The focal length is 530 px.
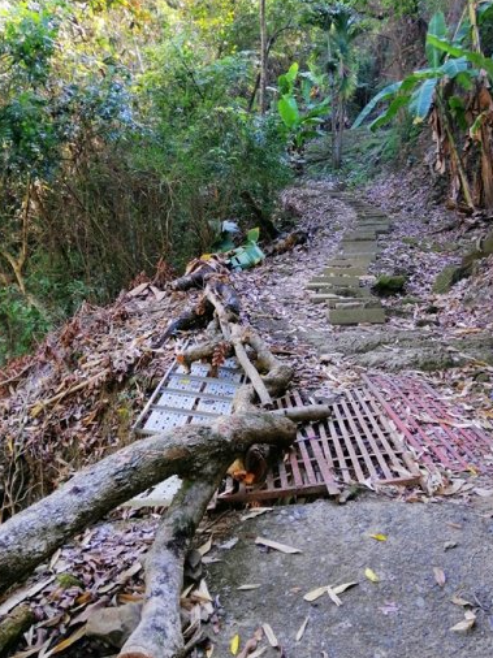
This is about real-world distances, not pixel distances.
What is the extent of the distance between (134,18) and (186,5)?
195 inches

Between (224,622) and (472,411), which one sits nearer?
(224,622)

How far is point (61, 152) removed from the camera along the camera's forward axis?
6.61 m

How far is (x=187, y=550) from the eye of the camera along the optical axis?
7.52ft

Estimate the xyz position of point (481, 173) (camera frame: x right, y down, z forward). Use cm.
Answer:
(348, -230, 776)

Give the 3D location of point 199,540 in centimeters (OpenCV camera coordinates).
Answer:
(-22, 100, 252)

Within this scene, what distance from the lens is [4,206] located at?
7065 millimetres

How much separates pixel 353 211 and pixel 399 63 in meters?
5.62

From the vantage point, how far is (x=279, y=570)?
2249mm

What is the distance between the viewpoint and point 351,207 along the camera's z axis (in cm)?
1154

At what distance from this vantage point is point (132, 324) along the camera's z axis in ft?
17.6

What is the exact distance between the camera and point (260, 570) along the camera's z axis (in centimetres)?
226

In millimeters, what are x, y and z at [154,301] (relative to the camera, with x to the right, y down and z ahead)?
(-1034, -314, 5961)

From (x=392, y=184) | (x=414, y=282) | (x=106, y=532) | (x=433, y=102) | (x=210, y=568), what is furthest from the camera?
(x=392, y=184)

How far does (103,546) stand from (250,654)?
104 centimetres

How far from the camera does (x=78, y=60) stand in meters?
6.53

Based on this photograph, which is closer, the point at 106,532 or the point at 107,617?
the point at 107,617

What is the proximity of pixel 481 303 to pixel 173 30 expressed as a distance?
908cm

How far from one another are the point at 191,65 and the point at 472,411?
7329 millimetres

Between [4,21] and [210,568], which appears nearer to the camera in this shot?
[210,568]

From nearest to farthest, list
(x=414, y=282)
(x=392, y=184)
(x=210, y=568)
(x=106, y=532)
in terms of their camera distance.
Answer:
(x=210, y=568) → (x=106, y=532) → (x=414, y=282) → (x=392, y=184)

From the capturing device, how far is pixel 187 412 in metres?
3.73

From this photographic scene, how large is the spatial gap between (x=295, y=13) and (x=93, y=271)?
943 centimetres
